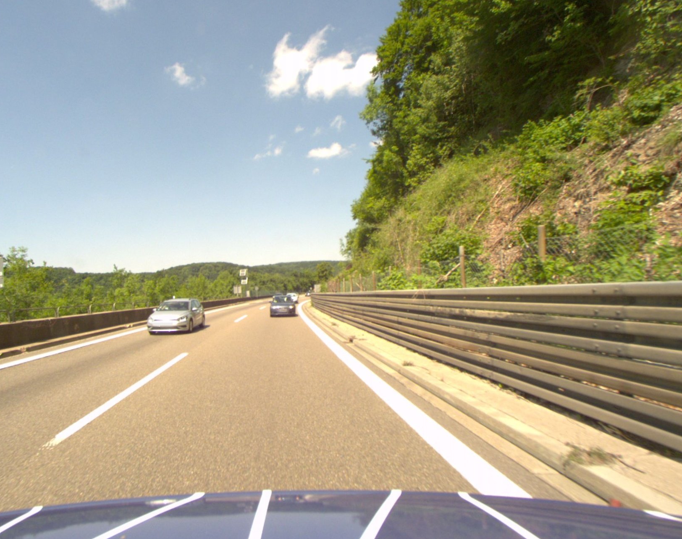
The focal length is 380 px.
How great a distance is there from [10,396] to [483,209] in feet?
45.0

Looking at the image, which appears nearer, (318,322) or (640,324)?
(640,324)

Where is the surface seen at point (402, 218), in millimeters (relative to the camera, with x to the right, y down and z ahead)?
(2957, -2601, 21645)

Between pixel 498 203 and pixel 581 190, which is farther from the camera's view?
pixel 498 203

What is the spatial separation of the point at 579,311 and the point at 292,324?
16.0m

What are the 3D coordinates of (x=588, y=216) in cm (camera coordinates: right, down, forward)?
(485, -102, 905)

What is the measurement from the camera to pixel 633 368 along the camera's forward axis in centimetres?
358

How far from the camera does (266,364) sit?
8620mm

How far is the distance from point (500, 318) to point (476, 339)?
2.37 ft

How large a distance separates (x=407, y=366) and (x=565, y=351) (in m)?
4.02

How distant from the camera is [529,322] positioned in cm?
481

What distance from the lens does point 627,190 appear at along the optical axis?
7.73 metres

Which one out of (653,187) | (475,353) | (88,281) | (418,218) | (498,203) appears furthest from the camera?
(88,281)

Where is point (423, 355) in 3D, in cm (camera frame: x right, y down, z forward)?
(154, 175, 802)

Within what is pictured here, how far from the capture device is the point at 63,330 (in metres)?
12.3

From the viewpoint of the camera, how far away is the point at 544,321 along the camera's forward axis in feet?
14.9

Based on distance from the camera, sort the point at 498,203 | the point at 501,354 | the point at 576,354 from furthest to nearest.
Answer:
the point at 498,203 → the point at 501,354 → the point at 576,354

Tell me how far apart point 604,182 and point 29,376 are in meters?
12.9

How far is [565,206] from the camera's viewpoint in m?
10.1

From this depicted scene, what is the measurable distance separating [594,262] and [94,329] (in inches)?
657

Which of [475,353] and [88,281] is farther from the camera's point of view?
[88,281]

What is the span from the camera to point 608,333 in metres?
3.76

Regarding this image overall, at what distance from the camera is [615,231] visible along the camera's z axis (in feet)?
23.7
